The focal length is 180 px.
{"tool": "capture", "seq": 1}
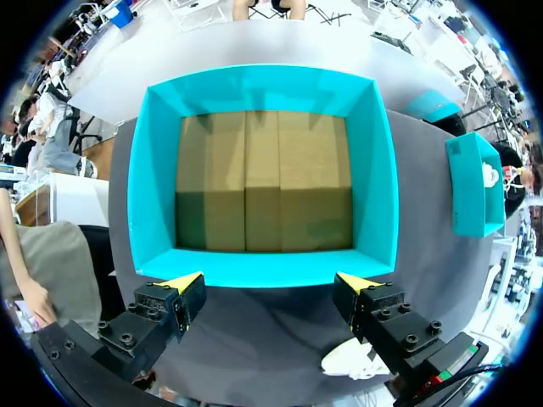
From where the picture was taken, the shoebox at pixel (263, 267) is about 0.248 m away.
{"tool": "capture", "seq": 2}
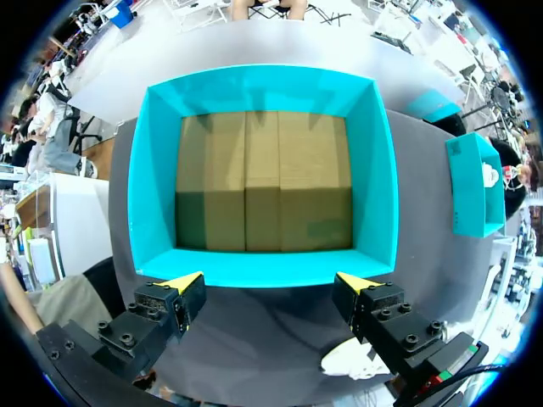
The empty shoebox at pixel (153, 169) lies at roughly 0.250 m from the camera.
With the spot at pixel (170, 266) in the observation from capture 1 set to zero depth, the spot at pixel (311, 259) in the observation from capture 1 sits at 0.054 m.
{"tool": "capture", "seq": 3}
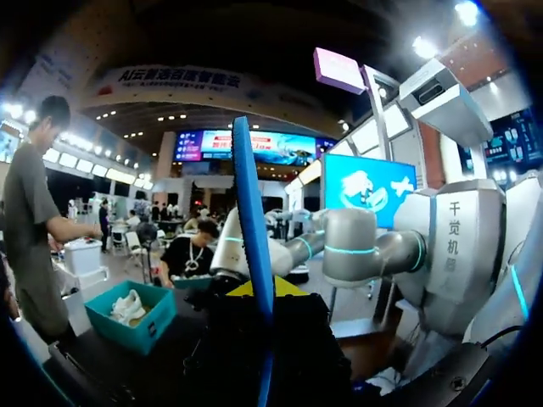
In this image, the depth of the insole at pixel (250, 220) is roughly 0.073 m.
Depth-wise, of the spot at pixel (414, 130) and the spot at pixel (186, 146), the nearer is the spot at pixel (414, 130).
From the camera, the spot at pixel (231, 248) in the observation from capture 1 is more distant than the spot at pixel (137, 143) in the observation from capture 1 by 0.129 m.
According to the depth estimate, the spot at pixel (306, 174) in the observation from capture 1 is 0.331 m from the camera.
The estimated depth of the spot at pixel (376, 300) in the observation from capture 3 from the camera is 1.626 m.
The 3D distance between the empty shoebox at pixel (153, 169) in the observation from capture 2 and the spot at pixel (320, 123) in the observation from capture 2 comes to 0.325 m.
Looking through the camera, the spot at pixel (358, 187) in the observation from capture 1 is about 0.305 m away.
